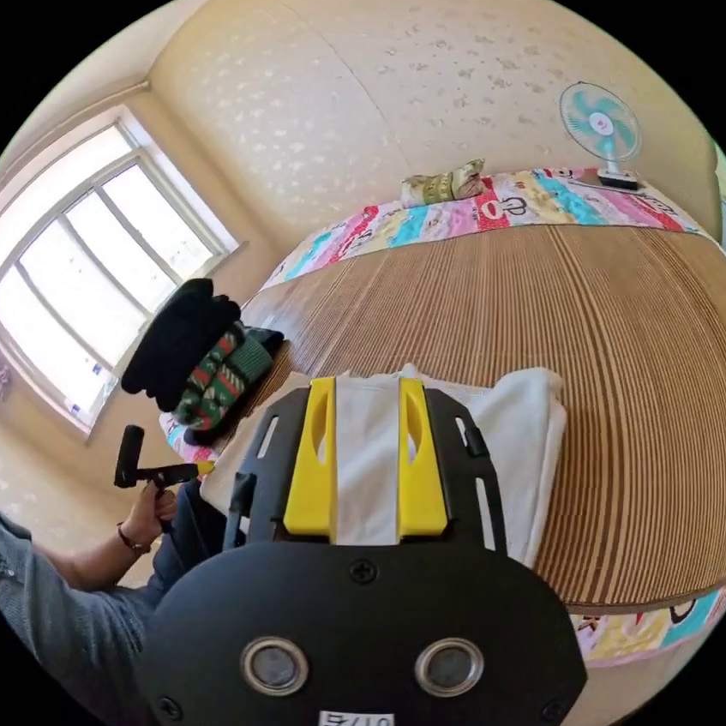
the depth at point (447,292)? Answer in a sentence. From the viewpoint of this photo, point (447,292) is 0.526 m away.
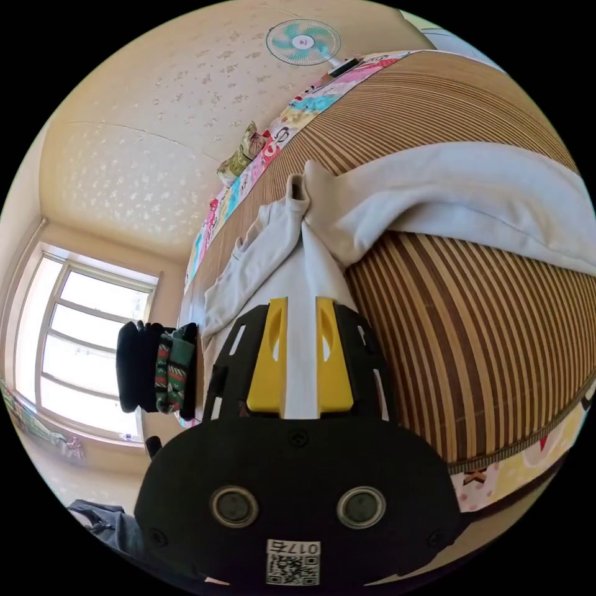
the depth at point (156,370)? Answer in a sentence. From the viewpoint of this photo, point (156,370) is 0.524 m away.
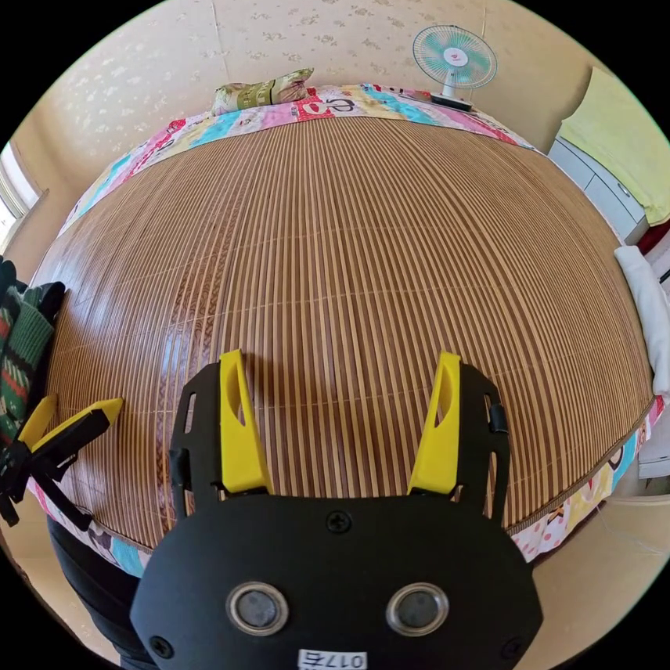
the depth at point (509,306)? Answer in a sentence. From the viewpoint of this photo, point (509,306) is 0.183 m away.
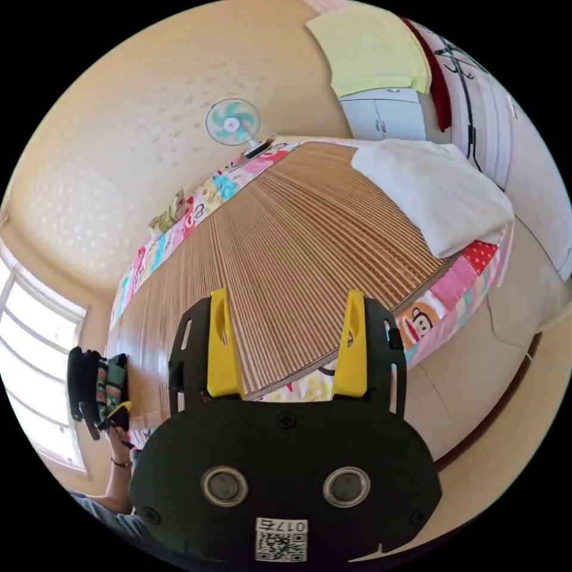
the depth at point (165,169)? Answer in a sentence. From the viewpoint of this photo, point (165,169) is 0.956 m away.
